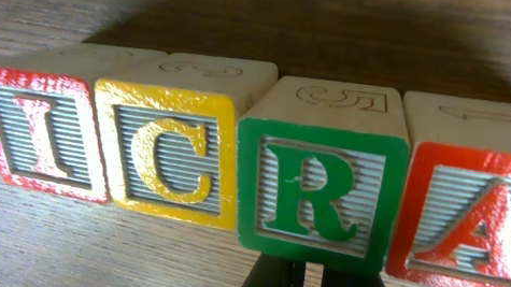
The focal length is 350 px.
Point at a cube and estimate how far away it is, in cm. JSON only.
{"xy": [32, 86], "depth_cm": 7.1}
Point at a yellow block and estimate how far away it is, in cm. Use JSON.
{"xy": [118, 92], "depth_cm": 6.7}
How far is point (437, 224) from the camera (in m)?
0.062
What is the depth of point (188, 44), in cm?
9.2
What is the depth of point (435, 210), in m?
0.061
